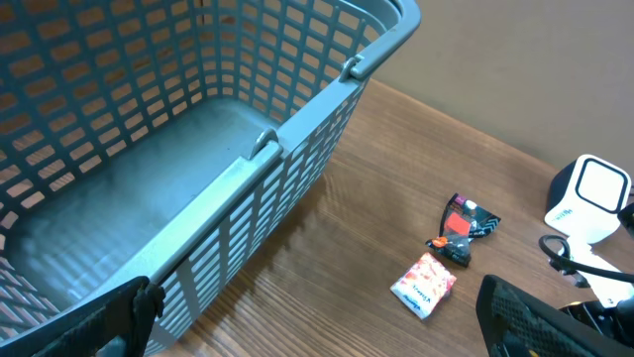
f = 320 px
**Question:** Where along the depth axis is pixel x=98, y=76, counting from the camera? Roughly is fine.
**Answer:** That's 36 cm.

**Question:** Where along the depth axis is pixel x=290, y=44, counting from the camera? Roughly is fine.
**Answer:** That's 42 cm.

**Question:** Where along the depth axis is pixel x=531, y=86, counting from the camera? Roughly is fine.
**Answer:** That's 59 cm.

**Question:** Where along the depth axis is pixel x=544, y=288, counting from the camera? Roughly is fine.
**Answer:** That's 47 cm.

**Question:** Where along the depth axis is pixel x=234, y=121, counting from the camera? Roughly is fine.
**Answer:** That's 52 cm.

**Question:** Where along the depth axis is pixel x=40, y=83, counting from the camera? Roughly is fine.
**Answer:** That's 31 cm.

